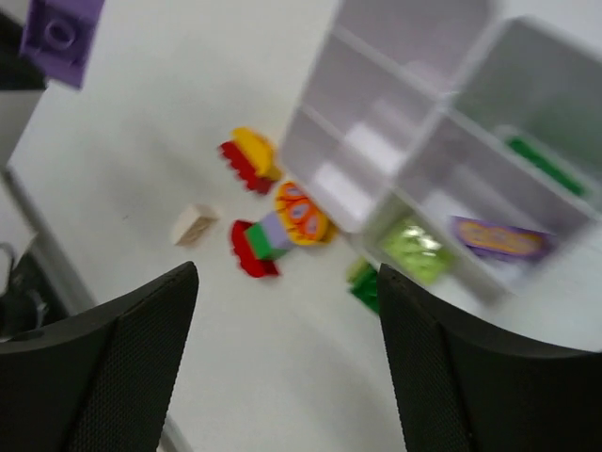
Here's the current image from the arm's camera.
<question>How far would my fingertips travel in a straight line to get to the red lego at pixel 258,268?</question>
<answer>19.9 cm</answer>
